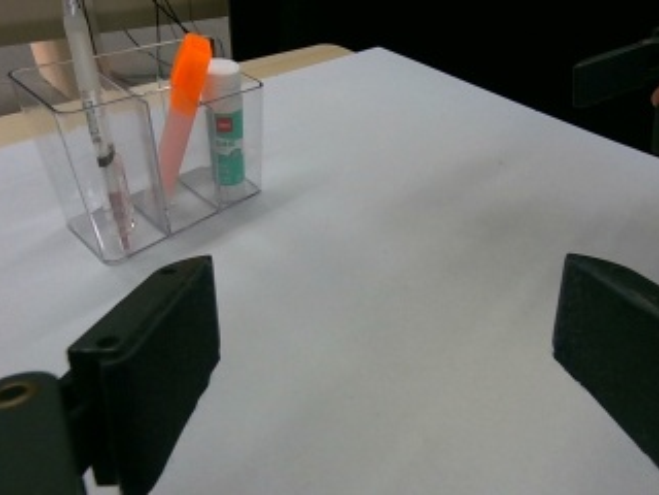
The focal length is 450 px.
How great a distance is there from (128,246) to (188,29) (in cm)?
180.8

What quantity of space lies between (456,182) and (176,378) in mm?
358

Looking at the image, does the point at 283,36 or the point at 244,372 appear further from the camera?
the point at 283,36

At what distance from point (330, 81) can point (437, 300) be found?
1.179 feet

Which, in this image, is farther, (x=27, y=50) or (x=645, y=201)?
(x=27, y=50)

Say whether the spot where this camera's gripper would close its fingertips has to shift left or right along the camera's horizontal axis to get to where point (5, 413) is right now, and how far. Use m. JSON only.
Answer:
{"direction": "left", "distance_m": 0.057}

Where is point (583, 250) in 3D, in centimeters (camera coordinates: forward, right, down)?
(34.0, 20.0, 0.2)

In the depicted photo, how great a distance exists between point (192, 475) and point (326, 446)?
6.0 cm

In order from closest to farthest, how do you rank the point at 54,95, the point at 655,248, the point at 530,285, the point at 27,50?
the point at 54,95, the point at 530,285, the point at 655,248, the point at 27,50

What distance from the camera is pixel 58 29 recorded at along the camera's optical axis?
148.5cm

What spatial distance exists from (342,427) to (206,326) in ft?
0.483

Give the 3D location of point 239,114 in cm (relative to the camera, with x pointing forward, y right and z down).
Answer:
(29.4, -5.8, -8.6)

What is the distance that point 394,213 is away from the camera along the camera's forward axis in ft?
1.160

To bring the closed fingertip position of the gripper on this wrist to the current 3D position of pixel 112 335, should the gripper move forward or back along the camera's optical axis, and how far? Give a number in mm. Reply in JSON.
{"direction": "back", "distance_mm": 43}

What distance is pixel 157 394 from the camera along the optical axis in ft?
0.242

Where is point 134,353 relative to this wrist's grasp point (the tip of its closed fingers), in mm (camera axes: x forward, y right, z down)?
(-45, -44, 8)

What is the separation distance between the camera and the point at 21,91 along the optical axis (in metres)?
0.238

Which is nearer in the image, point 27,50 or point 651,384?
point 651,384

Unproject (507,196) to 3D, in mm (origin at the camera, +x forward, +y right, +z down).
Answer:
(389, 158, -45)

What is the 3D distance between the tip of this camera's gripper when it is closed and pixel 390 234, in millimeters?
224

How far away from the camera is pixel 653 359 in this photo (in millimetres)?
71

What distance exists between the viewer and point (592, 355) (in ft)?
0.275

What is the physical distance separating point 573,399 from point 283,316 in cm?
17.0

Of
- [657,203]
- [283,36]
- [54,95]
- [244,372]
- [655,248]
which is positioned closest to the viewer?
[244,372]

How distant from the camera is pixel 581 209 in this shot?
1.260 feet

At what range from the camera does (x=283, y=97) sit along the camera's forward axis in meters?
0.495

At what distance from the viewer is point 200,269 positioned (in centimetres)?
9.1
